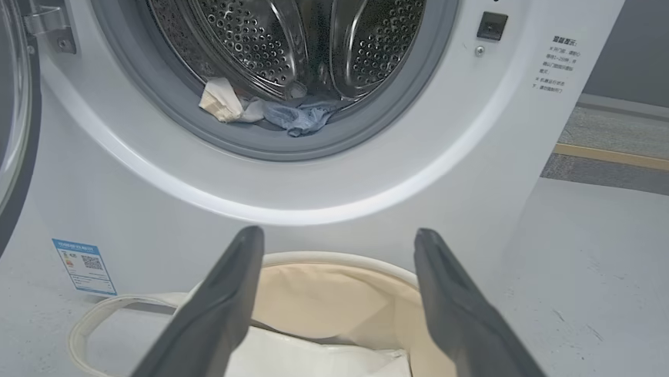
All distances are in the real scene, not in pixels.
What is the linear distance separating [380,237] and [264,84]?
1.407ft

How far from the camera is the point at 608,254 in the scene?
0.841 m

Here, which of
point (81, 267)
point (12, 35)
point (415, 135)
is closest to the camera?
point (12, 35)

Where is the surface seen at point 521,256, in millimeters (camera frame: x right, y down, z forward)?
(420, 154, 808)

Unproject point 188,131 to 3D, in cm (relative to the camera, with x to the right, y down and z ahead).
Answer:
(-16.1, -6.2, 42.3)

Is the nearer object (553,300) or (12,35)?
(12,35)

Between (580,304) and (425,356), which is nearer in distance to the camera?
(425,356)

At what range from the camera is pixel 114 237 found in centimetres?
50.0

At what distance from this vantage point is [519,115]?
0.351 metres

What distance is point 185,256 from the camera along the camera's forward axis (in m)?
0.507

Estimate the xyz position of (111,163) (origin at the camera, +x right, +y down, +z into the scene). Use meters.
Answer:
(-0.252, -0.027, 0.430)

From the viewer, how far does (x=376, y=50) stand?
0.694m

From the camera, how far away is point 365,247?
0.464m

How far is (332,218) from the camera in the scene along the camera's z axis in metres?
0.448

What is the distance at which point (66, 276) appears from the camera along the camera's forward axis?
56.1cm

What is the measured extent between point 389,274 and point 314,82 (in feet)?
1.423

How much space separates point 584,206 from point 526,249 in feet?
1.074

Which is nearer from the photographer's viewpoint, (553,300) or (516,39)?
(516,39)

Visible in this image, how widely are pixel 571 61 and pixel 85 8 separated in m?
0.447

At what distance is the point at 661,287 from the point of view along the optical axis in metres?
0.762

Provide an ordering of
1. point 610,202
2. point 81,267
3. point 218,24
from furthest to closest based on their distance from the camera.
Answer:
1. point 610,202
2. point 218,24
3. point 81,267

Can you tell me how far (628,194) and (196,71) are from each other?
1237 millimetres

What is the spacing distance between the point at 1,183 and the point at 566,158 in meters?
1.240
